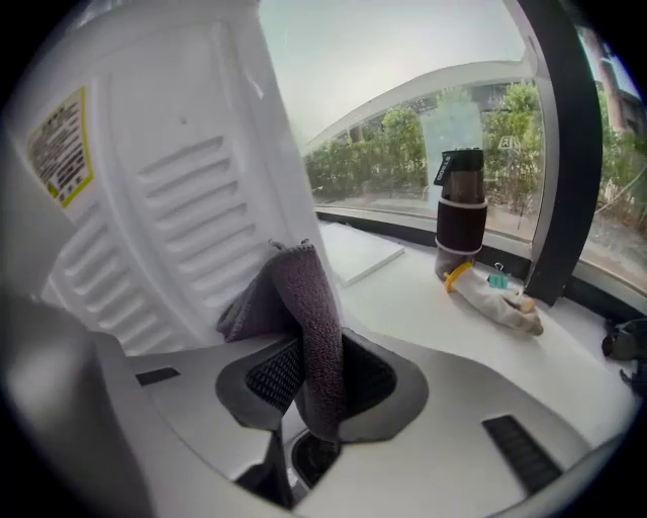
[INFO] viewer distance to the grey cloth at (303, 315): 8 cm.
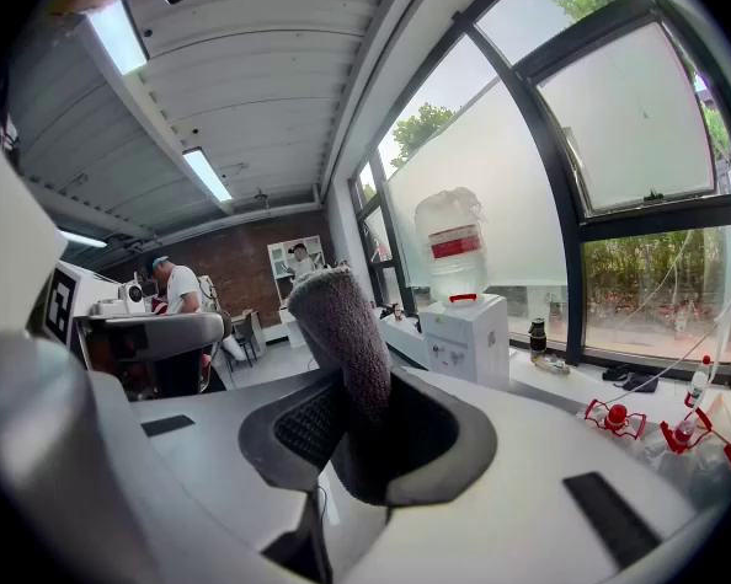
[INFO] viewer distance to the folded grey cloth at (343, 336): 9 cm.
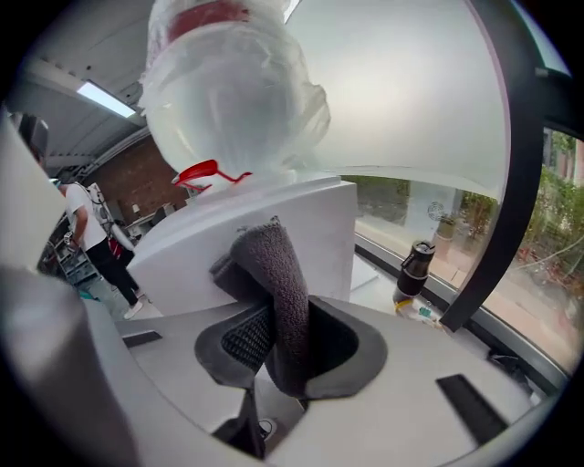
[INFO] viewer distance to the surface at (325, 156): 75 cm.
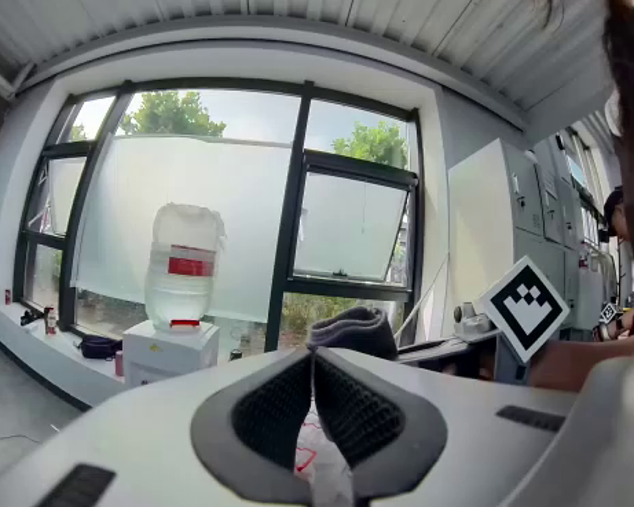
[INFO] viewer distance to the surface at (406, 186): 143 cm.
